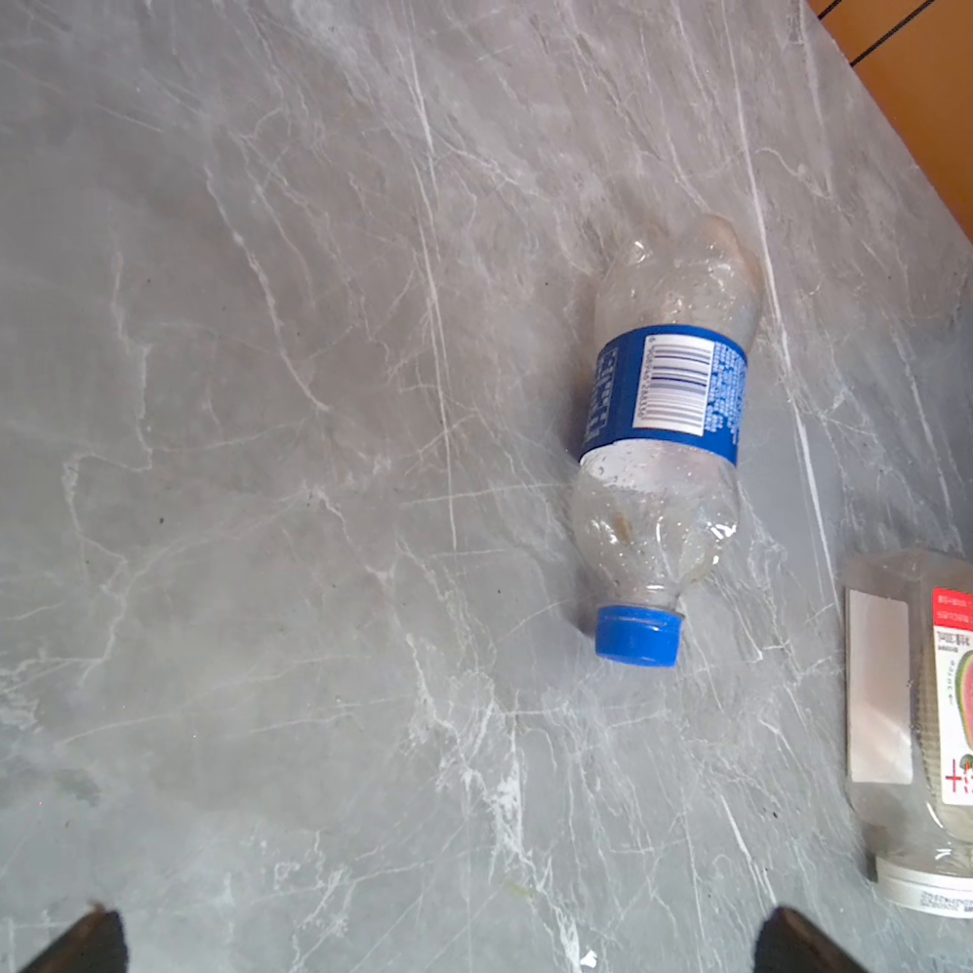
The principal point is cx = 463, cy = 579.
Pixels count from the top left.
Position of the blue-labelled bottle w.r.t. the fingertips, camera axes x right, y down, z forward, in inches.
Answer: (3.4, -5.7, 5.8)
